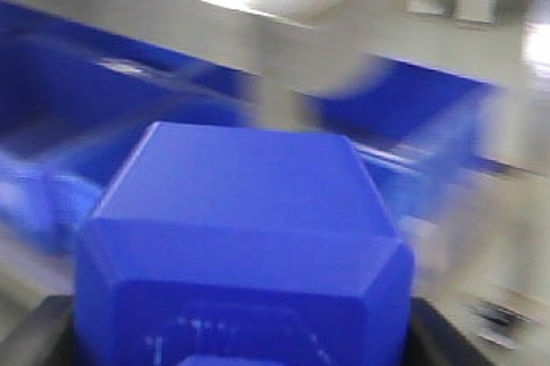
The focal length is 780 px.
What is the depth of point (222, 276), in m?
0.098
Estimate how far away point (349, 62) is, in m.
0.685
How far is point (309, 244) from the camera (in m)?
0.103
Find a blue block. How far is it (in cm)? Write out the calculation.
Pixel: (240, 281)
Edge pixels: (75, 324), (401, 349)
Size in pixels = sqrt((401 - 75)^2 + (349 - 324)^2) = 327 px
Real size ≈ 4.4 cm
Depth = focal length * real size / size in pixels = 780 * 4.4 / 327 = 10.5 cm
